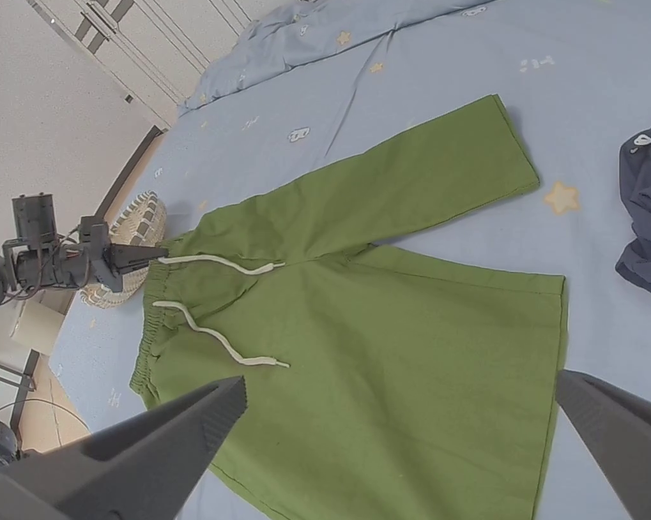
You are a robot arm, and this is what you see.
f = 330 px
**Find the depth of the surface at (291,339). I need it in mm. Just the number.**
359

**In the actual world, the surface at (513,464) is how far from the surface at (625,210)? I need it in mm. Just the number.**
231

**How far does the surface at (248,74) sit from the surface at (103,168)? I need it in mm. Just the number.**
2954

**Which is farther out, the surface at (317,174) or the surface at (248,74)?**
surface at (248,74)

**distance from camera to the surface at (513,464)? I need it in mm. Just the number.**
194

**Order the surface at (406,182) and the surface at (625,210) by distance to the camera: which is closest?**
surface at (625,210)

**Could you tell me how far apart the surface at (317,174) and the surface at (406,182) really are? I need it in mm. Just the number.**
133

